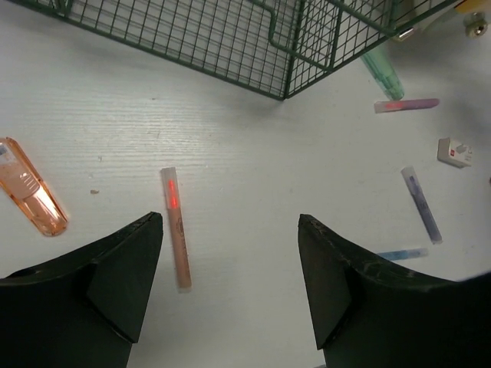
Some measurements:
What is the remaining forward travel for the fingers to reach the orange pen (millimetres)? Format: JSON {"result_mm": 65}
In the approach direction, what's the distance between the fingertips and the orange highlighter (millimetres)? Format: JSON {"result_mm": 61}
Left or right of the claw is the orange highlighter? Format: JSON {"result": "left"}
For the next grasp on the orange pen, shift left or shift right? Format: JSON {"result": "left"}
